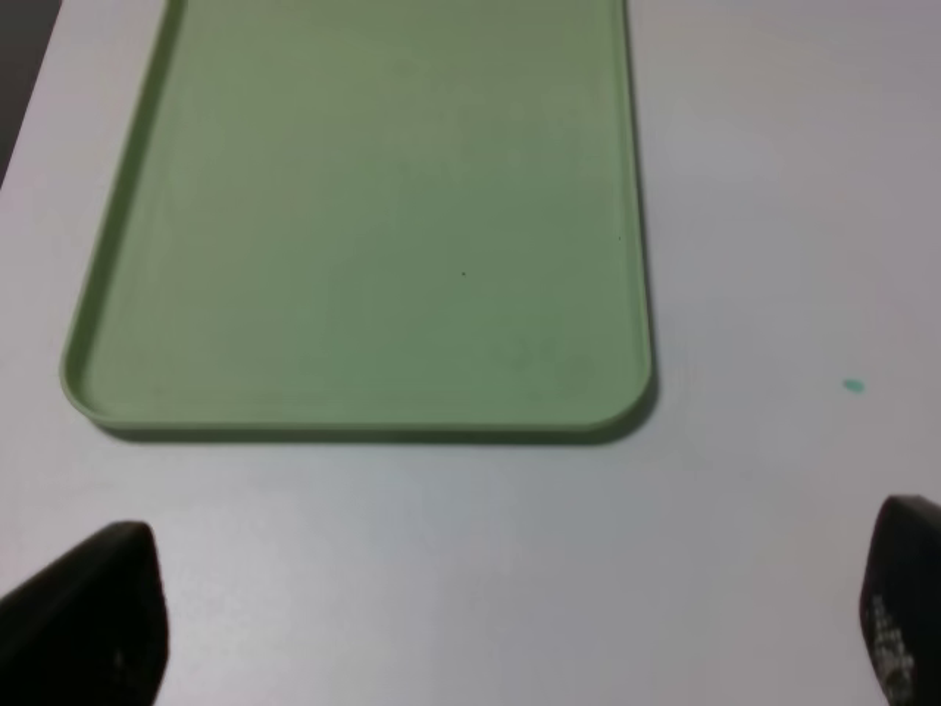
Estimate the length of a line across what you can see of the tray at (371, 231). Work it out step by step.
Real span ≈ 26.5 cm
Opposite edges: (105, 219), (640, 219)
Span in the image = 640 − 105 = 535 px
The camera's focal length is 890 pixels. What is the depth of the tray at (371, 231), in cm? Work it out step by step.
Distance = focal length × real span / span in the image = 890 × 26.5 / 535 = 44.1 cm
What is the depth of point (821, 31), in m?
0.514
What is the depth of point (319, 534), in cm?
36.9
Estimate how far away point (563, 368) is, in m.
0.404
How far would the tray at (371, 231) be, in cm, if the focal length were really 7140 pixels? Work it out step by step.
Distance = focal length × real span / span in the image = 7140 × 26.5 / 535 = 353.7 cm
